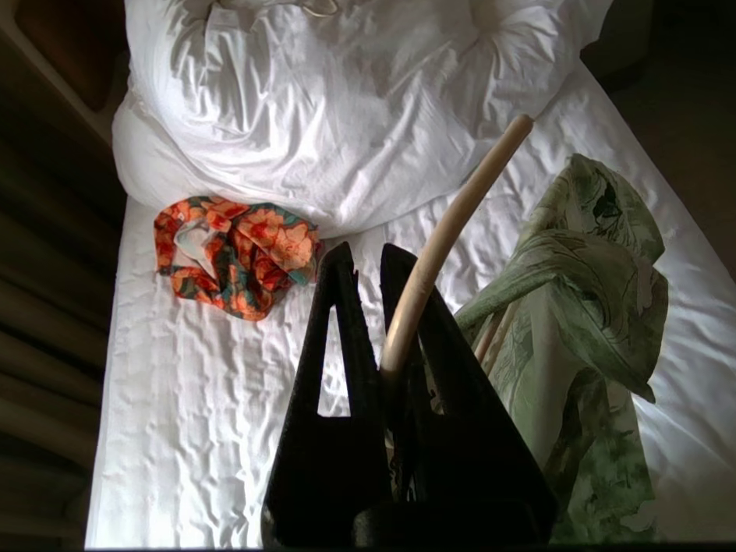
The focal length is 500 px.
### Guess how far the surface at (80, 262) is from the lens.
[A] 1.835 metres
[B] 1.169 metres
[A] 1.835 metres

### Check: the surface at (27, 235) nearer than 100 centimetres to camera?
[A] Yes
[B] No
[B] No

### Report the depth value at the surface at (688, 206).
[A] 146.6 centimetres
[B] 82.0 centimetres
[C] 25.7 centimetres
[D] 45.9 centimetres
[A] 146.6 centimetres

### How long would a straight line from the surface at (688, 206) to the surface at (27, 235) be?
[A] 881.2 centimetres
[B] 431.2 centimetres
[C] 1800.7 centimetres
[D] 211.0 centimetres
[D] 211.0 centimetres

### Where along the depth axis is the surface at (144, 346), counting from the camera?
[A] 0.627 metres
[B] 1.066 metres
[B] 1.066 metres

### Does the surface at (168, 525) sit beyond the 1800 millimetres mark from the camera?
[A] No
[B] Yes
[A] No

